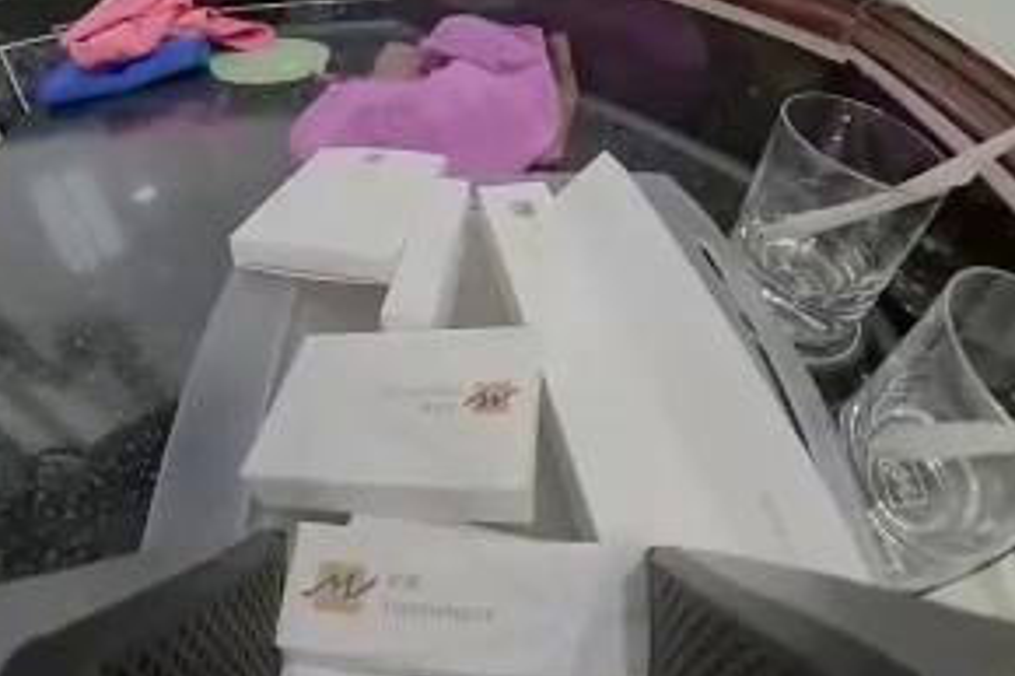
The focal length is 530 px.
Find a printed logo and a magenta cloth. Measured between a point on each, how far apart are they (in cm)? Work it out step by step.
Printed logo: pixel (337, 593), depth ≈ 9.5 cm
Magenta cloth: pixel (477, 106), depth ≈ 30.1 cm
Offset across the image ≈ 16.6 cm
Depth offset = 30.1 - 9.5 = 20.6 cm
Total distance = sqrt(offset across the image^2 + depth offset^2) = sqrt(16.6^2 + 20.6^2) = 26.5 cm
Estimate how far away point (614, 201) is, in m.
0.19
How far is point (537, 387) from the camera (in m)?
0.13
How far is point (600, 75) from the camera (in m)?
0.37
